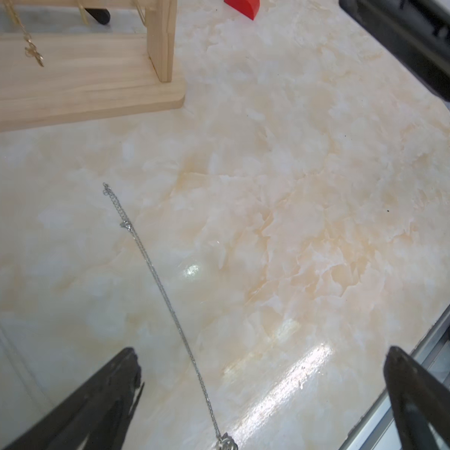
> With 10 centimeters more along my pointing direction, would I still be short of the pale wooden jewelry display stand located at column 42, row 89? (Y/N)
Y
> Does the end effector need a leftward or rightward shift to align with the pale wooden jewelry display stand located at column 42, row 89?
left
> In the wrist camera, up or down from the end effector centerline, how far is the pale wooden jewelry display stand located at column 42, row 89?
up by 8.3 centimeters
